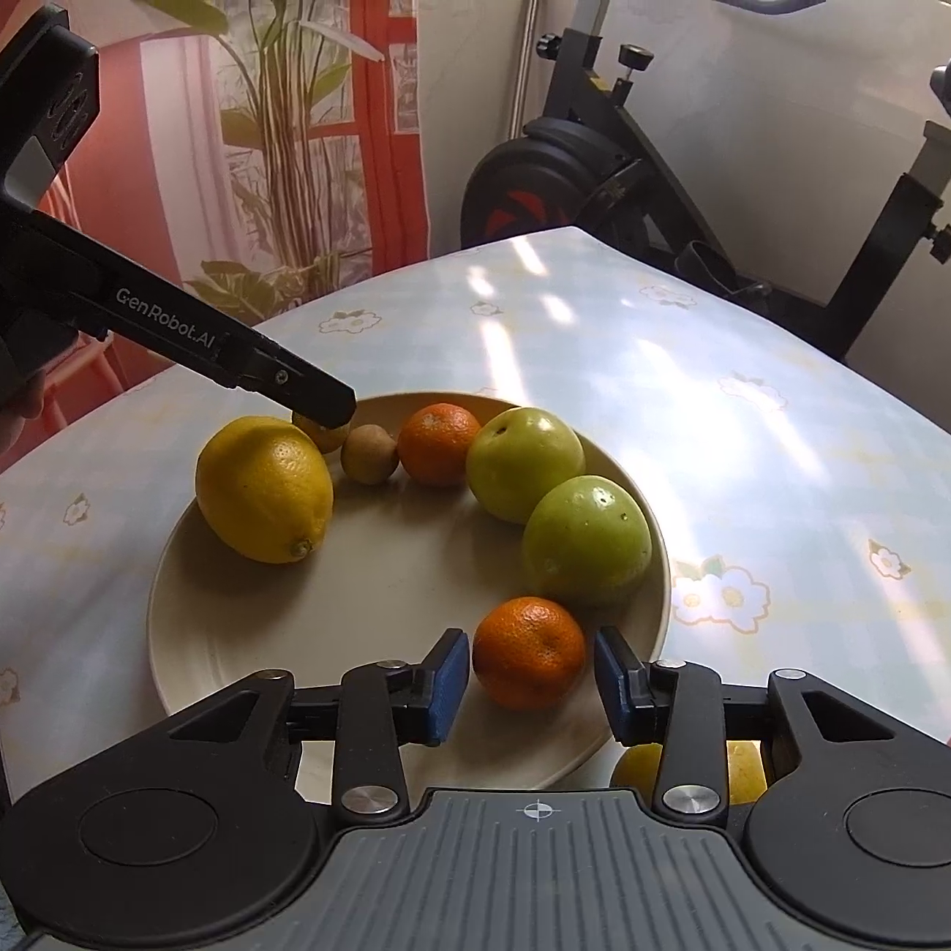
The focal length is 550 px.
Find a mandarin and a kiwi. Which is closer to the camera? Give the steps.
Mandarin: pixel (528, 652), depth ≈ 15.5 cm
Kiwi: pixel (369, 454), depth ≈ 22.9 cm
Comparison: 15.5 < 22.9
Closer to the camera: mandarin
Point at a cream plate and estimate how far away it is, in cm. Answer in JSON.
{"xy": [382, 608], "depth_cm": 19.8}
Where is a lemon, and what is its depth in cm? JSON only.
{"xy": [262, 489], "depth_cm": 17.8}
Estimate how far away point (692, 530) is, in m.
0.23
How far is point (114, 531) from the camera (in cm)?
22.0
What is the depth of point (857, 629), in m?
0.20
